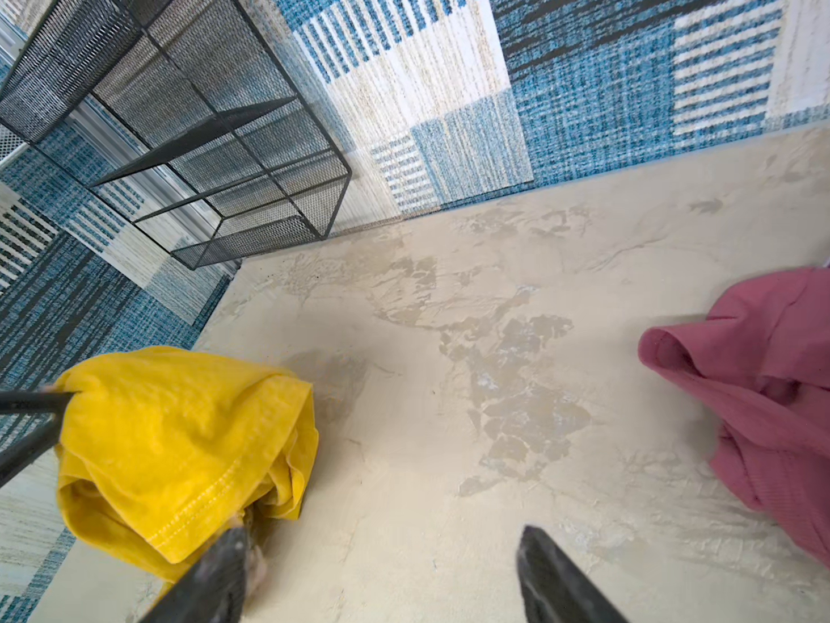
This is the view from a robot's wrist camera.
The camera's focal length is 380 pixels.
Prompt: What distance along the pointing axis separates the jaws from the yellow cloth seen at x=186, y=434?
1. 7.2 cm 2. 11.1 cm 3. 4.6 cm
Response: 2

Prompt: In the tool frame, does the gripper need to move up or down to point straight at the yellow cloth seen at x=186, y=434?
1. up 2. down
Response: 2

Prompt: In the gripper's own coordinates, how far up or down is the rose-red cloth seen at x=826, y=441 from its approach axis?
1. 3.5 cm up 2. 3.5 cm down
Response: 2

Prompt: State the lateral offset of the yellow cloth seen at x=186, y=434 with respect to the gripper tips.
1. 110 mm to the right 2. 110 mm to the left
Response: 2

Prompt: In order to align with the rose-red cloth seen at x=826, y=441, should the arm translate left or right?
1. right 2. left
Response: 1

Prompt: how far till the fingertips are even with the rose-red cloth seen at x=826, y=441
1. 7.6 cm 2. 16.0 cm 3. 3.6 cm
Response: 1

